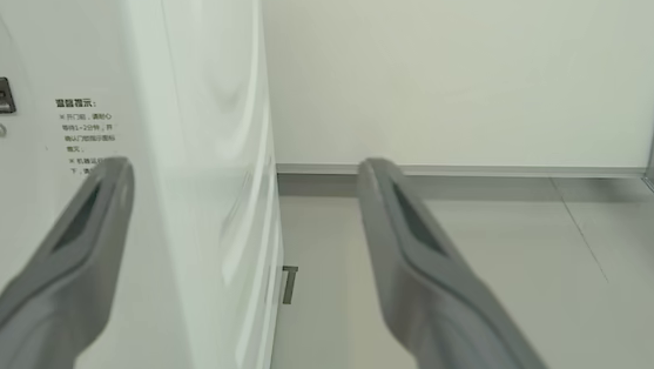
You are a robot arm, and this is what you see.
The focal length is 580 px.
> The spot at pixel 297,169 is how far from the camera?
About 38.1 in
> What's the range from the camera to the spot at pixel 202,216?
About 14.6 in
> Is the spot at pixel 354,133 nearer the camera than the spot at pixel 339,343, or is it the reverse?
The spot at pixel 339,343
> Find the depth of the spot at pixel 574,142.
About 36.3 in
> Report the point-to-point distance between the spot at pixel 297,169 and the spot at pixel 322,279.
About 7.9 in
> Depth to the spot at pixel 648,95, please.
About 34.6 in
